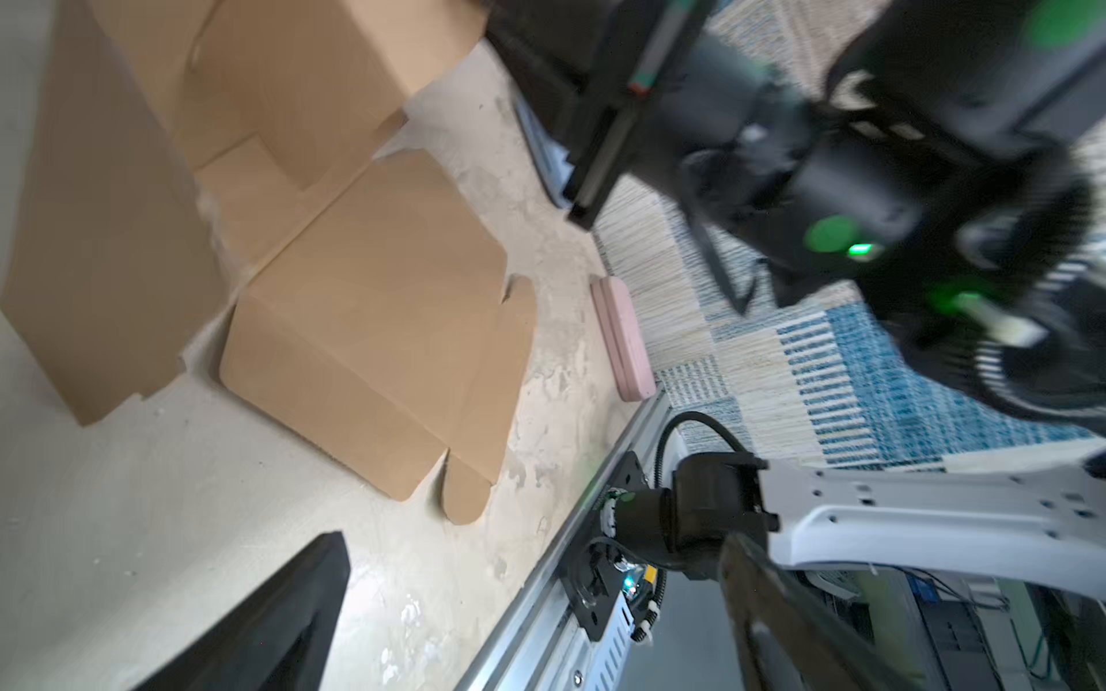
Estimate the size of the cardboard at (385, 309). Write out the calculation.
True size ≈ 20.1 cm
Endpoints: (289, 245), (517, 397)
Apparent size = √((517 − 289)² + (397 − 245)²) = 274 px
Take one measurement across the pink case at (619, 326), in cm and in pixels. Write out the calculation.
True size ≈ 16.2 cm
Endpoints: (606, 277), (640, 400)
Apparent size = √((640 − 606)² + (400 − 277)²) = 128 px
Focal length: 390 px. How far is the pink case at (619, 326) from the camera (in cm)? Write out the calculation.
Distance from the camera = focal length × true size ÷ apparent size = 390 × 16.2 ÷ 128 = 49.4 cm
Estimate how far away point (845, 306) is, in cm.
51.2
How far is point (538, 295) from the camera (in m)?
0.432
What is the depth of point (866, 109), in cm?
14.7
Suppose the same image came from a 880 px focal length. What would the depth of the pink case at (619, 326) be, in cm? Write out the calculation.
Distance from the camera = focal length × true size ÷ apparent size = 880 × 16.2 ÷ 128 = 111.4 cm
